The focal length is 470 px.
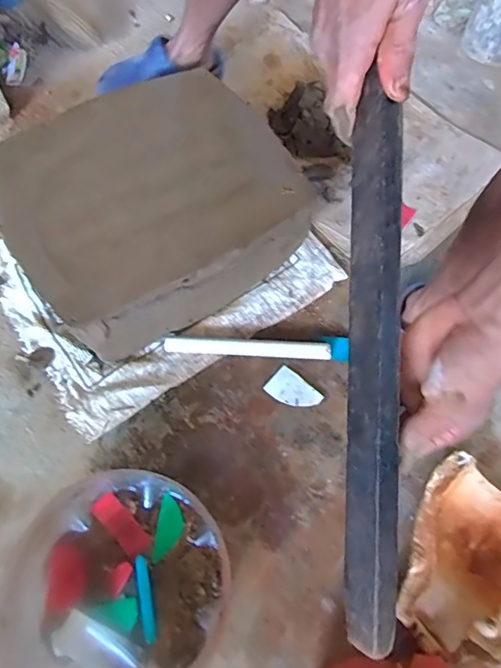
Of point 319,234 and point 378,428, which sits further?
point 319,234

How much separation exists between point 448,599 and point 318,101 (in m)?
0.862

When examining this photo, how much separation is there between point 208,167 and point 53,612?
24.65 inches

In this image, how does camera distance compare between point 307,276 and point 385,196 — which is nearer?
point 385,196

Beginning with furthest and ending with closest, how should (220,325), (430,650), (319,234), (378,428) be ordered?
(319,234) > (220,325) > (430,650) > (378,428)

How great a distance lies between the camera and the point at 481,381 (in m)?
0.313

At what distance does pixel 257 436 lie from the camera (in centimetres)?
71.7

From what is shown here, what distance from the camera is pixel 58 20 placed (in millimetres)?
1089

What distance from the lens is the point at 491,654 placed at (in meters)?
0.559

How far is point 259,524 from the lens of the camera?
66.6cm

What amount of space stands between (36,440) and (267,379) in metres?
0.358

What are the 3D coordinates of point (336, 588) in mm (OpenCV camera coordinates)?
(112, 328, 628)

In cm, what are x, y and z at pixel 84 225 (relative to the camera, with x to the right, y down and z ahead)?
(-22.7, -14.9, 63.3)

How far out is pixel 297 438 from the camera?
28.22 inches

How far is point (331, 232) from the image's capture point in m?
0.869

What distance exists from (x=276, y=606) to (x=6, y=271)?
0.675 meters

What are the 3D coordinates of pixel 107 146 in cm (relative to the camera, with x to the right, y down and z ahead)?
(-21.5, -28.2, 68.9)

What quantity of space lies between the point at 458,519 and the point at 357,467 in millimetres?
419

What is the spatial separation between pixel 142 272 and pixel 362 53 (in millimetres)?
392

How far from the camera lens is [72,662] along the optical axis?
22.56 inches

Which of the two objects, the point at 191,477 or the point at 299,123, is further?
the point at 299,123

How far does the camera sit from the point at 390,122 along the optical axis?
324 millimetres

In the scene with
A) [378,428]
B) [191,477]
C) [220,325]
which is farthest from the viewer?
[220,325]
